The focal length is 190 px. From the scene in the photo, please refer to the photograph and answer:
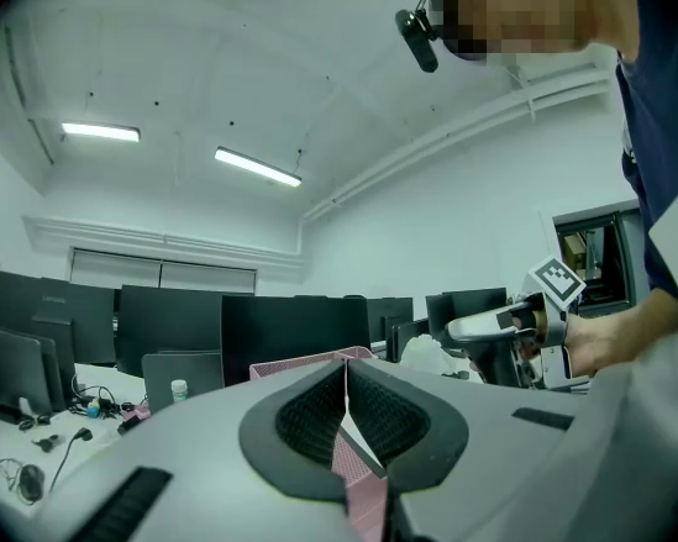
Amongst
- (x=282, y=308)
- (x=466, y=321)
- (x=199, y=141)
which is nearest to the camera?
(x=466, y=321)

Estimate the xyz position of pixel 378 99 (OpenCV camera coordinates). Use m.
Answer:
(0.435, -1.934, 1.623)

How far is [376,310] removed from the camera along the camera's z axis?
1266 mm

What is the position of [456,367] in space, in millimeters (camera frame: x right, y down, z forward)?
(619, 513, 825)

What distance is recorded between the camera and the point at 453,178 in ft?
6.030

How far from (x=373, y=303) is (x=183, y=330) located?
1.083 meters

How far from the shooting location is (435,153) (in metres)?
2.022

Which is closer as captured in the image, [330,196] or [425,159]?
[425,159]

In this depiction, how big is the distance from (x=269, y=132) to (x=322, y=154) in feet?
2.754

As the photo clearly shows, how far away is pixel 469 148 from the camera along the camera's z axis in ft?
5.514

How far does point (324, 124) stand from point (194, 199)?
232.8 centimetres

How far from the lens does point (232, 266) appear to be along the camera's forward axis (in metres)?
3.100

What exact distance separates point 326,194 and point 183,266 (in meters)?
2.846

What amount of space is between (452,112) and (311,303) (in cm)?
272.9

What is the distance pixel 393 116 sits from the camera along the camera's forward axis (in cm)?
183.4

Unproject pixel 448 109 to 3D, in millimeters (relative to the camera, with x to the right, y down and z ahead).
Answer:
(1308, -1947, 1604)

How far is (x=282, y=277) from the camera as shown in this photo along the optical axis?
366.5 centimetres

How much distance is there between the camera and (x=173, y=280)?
2493mm

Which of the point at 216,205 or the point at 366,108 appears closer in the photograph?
the point at 366,108

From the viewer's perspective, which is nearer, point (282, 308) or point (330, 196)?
point (282, 308)

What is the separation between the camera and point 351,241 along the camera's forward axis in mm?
2988

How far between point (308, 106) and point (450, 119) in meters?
1.763

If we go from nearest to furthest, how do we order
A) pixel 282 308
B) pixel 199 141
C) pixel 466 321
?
pixel 466 321 < pixel 282 308 < pixel 199 141
